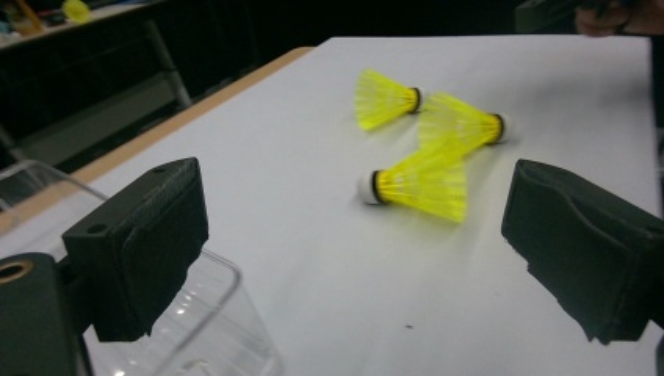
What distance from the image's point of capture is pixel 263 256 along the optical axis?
0.254 metres

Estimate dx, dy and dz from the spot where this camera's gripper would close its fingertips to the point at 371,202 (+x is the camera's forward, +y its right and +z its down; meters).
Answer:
(0.164, 0.022, 0.010)

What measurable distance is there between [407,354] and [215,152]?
0.999 feet

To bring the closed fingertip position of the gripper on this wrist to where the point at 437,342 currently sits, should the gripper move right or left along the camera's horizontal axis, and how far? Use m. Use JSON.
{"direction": "right", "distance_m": 0.047}

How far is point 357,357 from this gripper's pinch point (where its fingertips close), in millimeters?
116

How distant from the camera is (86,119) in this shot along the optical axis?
1.507 m

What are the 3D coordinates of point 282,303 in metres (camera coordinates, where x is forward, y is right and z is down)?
(0.219, -0.032, 0.074)

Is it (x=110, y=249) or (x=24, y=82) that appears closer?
(x=110, y=249)

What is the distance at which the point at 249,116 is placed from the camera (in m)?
0.462

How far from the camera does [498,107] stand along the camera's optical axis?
0.377 m

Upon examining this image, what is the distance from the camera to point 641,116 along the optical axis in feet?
1.050

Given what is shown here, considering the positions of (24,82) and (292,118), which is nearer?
(292,118)

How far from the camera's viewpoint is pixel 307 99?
18.82 inches

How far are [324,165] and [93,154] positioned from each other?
1641 millimetres

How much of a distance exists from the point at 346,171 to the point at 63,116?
64.25 inches

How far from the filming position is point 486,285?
0.675ft

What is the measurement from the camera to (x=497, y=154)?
308 mm

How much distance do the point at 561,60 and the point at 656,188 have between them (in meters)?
0.281

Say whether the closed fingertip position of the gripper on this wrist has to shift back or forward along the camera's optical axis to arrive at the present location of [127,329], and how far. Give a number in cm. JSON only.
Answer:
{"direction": "back", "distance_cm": 4.6}

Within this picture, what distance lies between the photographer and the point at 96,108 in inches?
60.16

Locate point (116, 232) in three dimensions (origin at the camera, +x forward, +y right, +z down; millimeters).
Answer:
(62, -40, 8)

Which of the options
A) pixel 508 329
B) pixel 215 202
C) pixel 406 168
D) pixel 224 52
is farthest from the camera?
pixel 224 52

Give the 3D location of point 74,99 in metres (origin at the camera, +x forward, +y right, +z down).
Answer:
(1.456, -1.114, -0.384)

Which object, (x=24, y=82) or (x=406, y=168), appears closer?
(x=406, y=168)

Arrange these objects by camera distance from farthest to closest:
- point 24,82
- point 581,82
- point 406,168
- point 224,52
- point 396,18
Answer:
point 224,52, point 24,82, point 396,18, point 581,82, point 406,168

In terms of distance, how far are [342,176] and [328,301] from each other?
13.4 cm

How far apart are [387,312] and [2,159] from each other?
1.704 m
